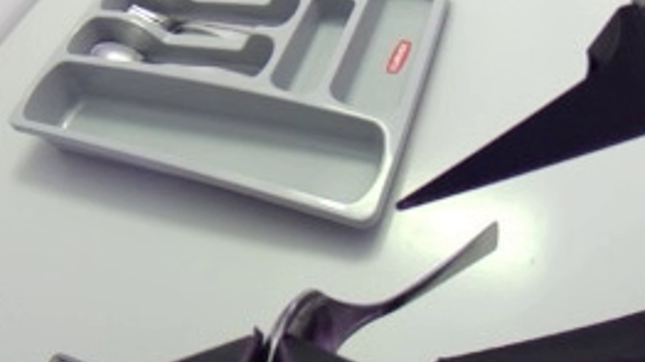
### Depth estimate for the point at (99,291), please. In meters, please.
0.423

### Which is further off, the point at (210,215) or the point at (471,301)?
point at (210,215)

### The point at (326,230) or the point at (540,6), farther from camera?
point at (540,6)

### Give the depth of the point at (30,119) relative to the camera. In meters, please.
0.484

